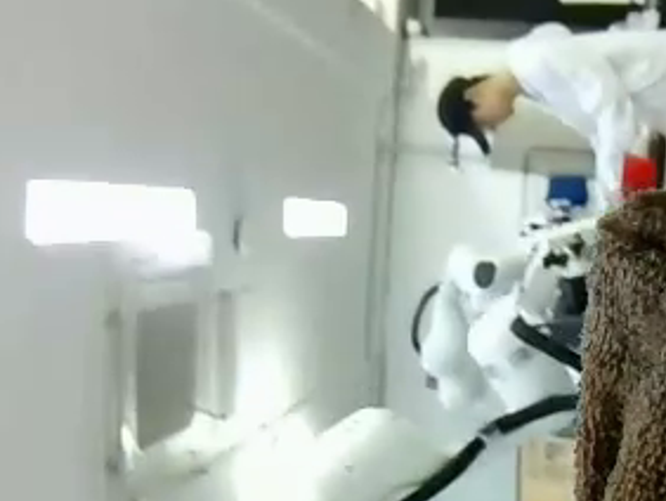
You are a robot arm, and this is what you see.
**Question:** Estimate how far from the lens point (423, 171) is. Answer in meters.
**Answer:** Point (423, 171) sits about 5.88m away.

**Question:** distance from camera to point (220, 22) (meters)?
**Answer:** About 3.43m.

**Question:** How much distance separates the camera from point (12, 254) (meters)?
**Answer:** It's about 2.29m away.

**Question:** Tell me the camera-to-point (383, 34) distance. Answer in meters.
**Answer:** I'd say 5.57m.

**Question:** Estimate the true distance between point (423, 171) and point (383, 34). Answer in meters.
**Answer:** Roughly 0.98m.

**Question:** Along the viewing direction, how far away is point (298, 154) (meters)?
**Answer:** About 4.40m.

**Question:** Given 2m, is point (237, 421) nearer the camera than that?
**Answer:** no

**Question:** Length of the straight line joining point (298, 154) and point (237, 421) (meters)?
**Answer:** That's roughly 1.41m.

